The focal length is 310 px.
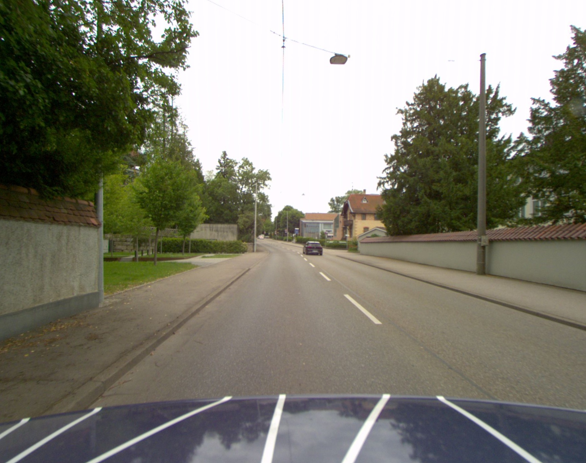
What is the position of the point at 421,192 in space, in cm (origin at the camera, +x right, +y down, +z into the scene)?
(933, -283, 2283)

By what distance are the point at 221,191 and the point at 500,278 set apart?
164 feet

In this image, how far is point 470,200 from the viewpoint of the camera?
2163 cm

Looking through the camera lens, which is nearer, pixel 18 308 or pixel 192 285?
pixel 18 308

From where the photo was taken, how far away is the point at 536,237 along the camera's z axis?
35.6 feet

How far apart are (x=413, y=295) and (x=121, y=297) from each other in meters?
8.40

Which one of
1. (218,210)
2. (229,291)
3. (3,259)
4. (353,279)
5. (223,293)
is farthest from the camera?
(218,210)

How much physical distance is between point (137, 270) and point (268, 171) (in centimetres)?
4773

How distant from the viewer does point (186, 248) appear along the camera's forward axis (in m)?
33.3

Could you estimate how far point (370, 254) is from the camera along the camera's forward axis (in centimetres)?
3060

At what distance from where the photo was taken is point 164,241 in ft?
108

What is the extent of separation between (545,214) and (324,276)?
8376 millimetres

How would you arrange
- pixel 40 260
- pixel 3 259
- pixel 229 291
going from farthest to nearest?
pixel 229 291, pixel 40 260, pixel 3 259

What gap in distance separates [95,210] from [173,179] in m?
10.1

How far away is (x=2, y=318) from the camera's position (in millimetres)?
4071

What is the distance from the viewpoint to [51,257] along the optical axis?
4989mm

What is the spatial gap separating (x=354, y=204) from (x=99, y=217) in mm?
60990

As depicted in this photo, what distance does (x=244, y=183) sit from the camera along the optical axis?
60.1 meters

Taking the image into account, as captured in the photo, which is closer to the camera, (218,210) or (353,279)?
(353,279)

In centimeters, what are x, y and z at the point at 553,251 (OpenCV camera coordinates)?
(815, 65, 990)

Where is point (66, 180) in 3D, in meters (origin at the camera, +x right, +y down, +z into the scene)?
(-3.56, -0.80, 4.74)

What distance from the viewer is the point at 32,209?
472 cm

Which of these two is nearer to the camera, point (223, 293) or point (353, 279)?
point (223, 293)
